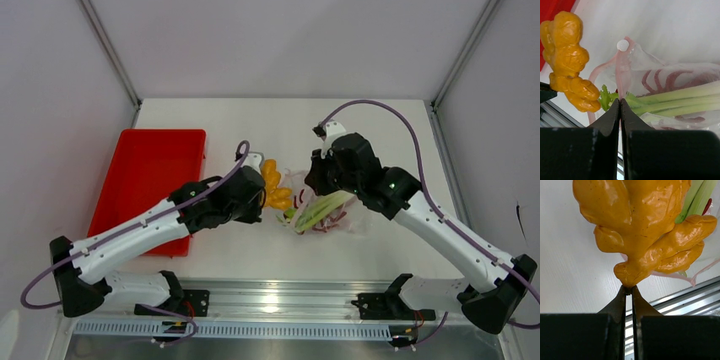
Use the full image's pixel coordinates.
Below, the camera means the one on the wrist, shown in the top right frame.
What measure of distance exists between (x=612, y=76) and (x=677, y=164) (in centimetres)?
38.5

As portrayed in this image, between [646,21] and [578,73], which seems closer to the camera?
[578,73]

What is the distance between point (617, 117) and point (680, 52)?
1.105 ft

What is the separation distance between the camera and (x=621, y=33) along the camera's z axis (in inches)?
16.12

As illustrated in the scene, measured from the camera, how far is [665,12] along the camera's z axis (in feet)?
1.272

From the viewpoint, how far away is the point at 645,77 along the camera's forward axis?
1.264 ft

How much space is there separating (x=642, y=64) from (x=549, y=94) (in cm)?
24.9

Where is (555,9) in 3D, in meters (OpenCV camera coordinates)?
(-0.205, -0.221, 0.373)

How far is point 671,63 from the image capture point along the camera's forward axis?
387mm

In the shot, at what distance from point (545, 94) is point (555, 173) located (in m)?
0.212

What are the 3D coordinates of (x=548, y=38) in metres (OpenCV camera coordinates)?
(-0.099, -0.063, 0.165)

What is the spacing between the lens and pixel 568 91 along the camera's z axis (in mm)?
200

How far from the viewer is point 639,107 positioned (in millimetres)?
332

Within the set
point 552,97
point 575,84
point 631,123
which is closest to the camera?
point 631,123

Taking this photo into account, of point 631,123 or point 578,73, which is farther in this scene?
point 578,73

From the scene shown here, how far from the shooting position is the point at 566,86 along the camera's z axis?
0.195 meters

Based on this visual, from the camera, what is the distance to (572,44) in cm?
16.2
